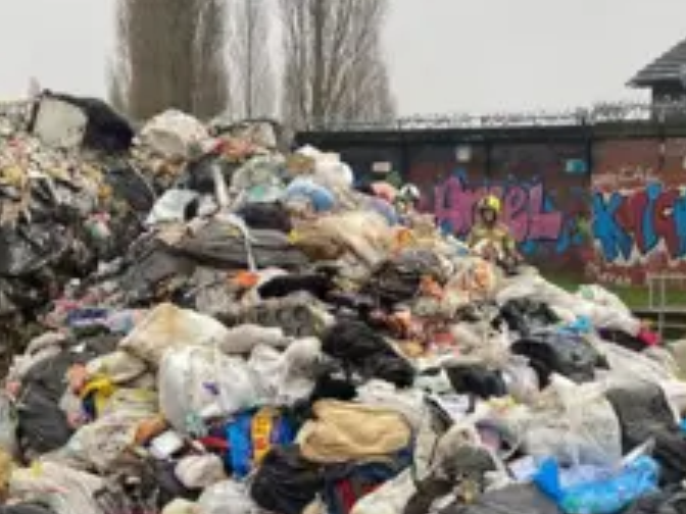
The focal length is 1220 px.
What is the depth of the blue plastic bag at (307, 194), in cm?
902.3
